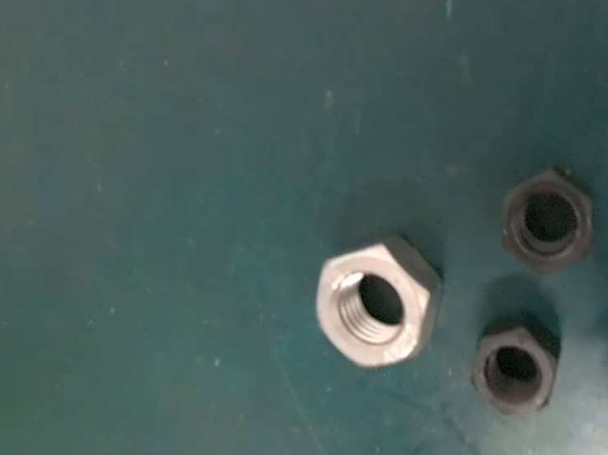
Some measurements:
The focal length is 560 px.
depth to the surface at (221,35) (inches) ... 6
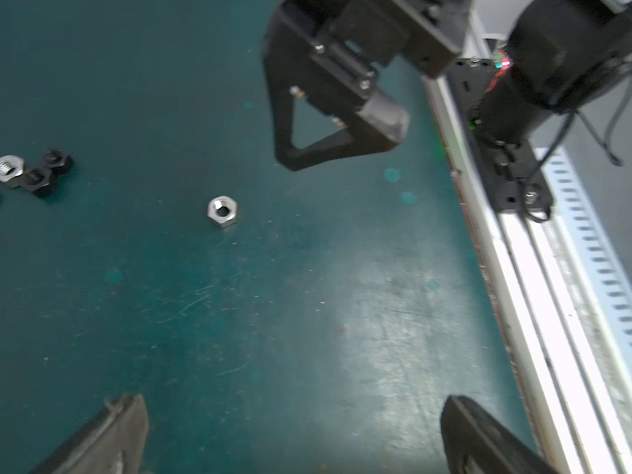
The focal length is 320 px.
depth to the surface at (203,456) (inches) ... 9
